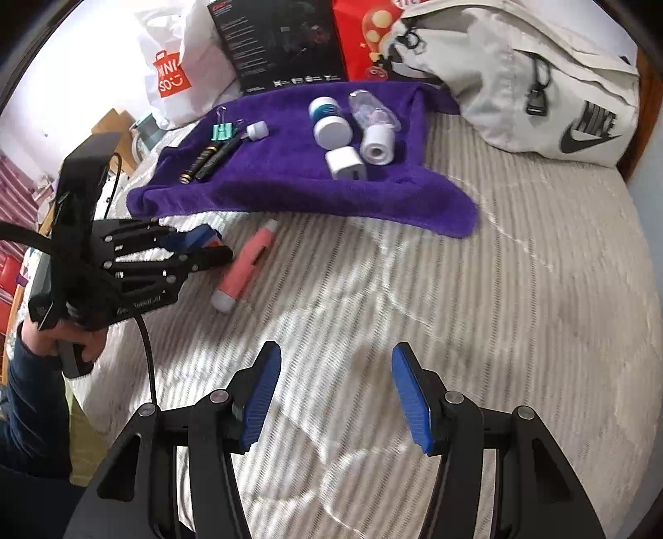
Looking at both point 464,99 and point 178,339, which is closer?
point 178,339

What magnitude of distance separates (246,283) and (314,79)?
1.219 ft

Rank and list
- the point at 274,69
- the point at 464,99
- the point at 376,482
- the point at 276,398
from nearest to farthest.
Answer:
the point at 376,482, the point at 276,398, the point at 464,99, the point at 274,69

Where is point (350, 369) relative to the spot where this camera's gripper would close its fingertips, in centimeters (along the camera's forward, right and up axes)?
(2.7, 0.8, -1.9)

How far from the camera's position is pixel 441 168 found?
8.45 inches

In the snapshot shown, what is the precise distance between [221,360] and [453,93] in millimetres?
358

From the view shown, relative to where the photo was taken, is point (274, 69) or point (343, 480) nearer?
point (343, 480)

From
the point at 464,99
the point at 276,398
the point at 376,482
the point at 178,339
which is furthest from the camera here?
the point at 464,99

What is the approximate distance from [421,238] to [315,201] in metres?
0.087

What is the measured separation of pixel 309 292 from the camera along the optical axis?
0.608ft

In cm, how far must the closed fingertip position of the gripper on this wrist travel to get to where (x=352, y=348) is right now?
3.4

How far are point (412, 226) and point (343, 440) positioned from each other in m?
0.161

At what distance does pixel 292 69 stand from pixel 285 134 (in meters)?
0.183

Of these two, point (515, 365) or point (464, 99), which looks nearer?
point (515, 365)

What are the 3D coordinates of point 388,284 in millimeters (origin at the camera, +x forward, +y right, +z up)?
(176, 36, -2)

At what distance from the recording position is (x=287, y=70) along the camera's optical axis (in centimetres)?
32.1

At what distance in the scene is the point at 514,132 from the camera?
18.0 cm

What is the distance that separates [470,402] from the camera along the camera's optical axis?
0.230 ft

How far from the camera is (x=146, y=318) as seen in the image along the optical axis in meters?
0.207

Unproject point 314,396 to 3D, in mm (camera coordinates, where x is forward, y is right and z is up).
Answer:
(152, -14, -74)

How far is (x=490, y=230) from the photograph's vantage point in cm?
17.8

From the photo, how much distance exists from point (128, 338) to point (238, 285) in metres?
0.158

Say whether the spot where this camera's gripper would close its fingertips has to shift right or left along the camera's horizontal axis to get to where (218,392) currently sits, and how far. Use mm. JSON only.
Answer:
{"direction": "left", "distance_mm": 43}

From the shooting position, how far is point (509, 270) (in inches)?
6.35

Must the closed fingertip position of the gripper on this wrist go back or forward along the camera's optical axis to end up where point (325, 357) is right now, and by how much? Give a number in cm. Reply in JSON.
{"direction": "forward", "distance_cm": 3.3}

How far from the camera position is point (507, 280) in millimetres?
158

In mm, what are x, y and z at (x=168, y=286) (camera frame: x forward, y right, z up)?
(142, -111, -3)
